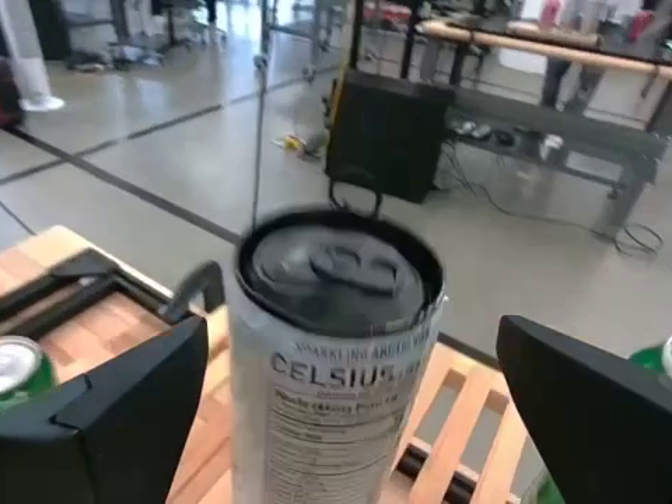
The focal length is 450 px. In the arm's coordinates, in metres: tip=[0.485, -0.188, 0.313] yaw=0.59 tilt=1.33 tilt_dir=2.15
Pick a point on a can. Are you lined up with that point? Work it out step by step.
Can: at (0, 373)
Spot straight below the gripper: (359, 331)
Error right in the picture ≈ -0.228 m
Error up in the picture ≈ 0.134 m, ignoring height (the point only appears below the landing spot because of the viewpoint)
Picture right, in the arm's axes = (cos(yaw), sin(yaw)) = (cos(0.59), sin(0.59)) = (0.831, 0.556)
Picture up, in the arm's axes = (-sin(yaw), cos(yaw)) = (-0.556, 0.831)
Move = error right × picture right + error up × picture up = -0.228 × (0.831, 0.556) + 0.134 × (-0.556, 0.831) = (-0.264, -0.015) m
Goal = tip + move = (0.485, -0.188) + (-0.264, -0.015) = (0.221, -0.203) m
Length of the move = √((-0.264)² + (-0.015)²) = 0.264 m
Lined up (within 0.02 m)? 0.264 ≥ 0.02, so no
